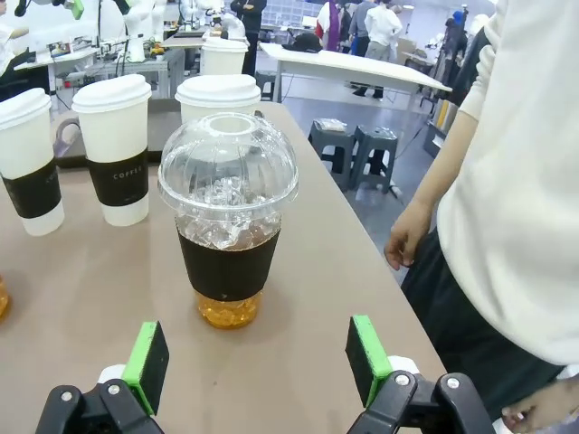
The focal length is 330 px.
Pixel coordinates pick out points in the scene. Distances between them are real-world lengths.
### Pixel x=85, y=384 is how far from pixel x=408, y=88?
approx. 218.2cm

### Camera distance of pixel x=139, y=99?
approx. 28.6cm

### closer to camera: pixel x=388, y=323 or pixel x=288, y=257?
pixel x=388, y=323

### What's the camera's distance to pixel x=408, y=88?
approx. 189.0cm

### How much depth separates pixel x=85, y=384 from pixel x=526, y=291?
approx. 7.9cm

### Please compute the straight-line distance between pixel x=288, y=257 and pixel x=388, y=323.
approx. 13.2cm

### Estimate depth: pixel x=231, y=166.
approx. 17.9cm

